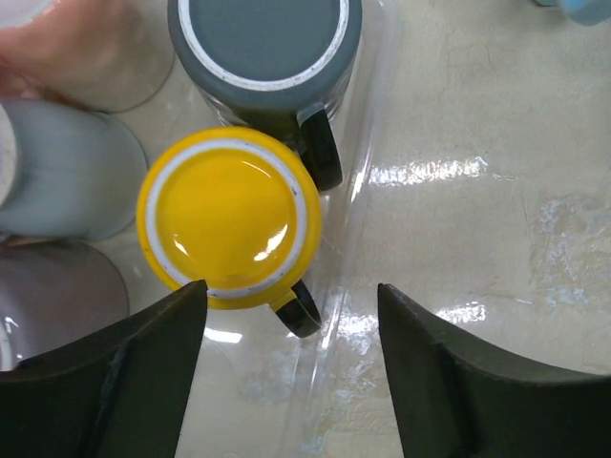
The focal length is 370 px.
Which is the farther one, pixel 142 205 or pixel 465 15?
pixel 465 15

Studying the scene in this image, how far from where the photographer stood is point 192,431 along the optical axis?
25.5 cm

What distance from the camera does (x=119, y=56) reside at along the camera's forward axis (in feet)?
0.629

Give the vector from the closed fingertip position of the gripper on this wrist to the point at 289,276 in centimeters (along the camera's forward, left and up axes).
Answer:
(1.6, 0.1, 0.5)

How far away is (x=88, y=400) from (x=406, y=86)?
0.787 feet

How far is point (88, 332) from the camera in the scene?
0.206m

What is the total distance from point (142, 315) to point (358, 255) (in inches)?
6.44

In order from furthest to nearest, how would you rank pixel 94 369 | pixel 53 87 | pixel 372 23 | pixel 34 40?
pixel 372 23 → pixel 53 87 → pixel 34 40 → pixel 94 369

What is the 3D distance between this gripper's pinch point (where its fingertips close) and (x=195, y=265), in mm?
45

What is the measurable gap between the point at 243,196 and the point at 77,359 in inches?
3.77

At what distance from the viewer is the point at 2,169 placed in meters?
0.149

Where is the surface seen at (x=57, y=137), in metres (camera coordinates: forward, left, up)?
(0.179, 0.123, 0.046)

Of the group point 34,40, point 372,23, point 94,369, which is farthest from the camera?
point 372,23

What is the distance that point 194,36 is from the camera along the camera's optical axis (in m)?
0.153

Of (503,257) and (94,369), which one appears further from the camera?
(503,257)

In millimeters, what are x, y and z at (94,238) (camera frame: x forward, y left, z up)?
(238, 140, -4)

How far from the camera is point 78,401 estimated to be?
0.066 m

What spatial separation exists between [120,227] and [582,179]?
30.9 cm

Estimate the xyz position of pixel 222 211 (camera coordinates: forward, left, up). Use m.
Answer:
(0.160, 0.038, 0.009)

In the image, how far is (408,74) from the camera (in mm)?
243

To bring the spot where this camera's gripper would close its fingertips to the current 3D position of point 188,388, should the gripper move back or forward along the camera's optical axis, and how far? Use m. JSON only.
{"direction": "back", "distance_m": 0.021}

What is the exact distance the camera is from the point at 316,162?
0.187m

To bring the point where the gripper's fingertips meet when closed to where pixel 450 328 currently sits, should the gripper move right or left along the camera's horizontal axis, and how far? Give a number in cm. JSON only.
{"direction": "right", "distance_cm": 4.5}

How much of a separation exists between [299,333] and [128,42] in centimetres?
17.9

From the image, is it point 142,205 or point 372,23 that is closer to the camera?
point 142,205

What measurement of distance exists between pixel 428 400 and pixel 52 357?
85mm

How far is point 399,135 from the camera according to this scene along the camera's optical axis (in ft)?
0.805
